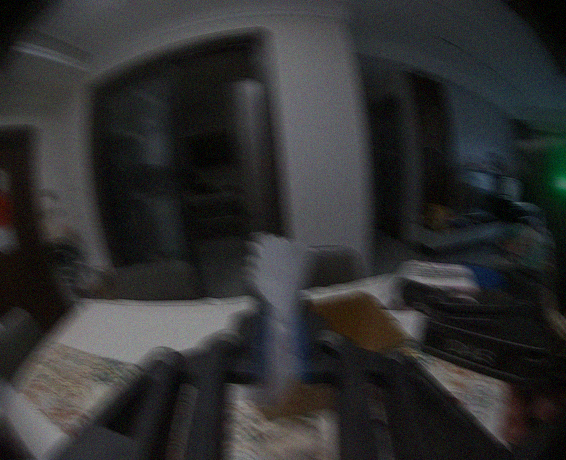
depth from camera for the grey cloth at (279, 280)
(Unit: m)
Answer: The grey cloth at (279, 280) lies at roughly 0.10 m from the camera.
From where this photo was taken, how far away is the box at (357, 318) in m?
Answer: The box at (357, 318) has a depth from the camera of 0.40 m.
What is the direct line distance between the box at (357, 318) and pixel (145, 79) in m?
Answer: The 3D distance between the box at (357, 318) and pixel (145, 79) comes to 2.01 m.
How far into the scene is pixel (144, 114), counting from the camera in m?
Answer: Relative to the camera, pixel (144, 114) sits at a depth of 1.22 m.
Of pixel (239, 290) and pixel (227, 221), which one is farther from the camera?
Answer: Given pixel (227, 221) and pixel (239, 290), the farther one from the lens is pixel (227, 221).
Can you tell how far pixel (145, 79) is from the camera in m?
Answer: The camera depth at pixel (145, 79) is 1.11 m.
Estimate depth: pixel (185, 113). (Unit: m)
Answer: Pixel (185, 113) sits 2.87 m from the camera.
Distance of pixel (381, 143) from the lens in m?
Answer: From the lens, pixel (381, 143) is about 2.87 m away.
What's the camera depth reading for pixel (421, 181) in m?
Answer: The distance from the camera to pixel (421, 181) comes out to 2.15 m.
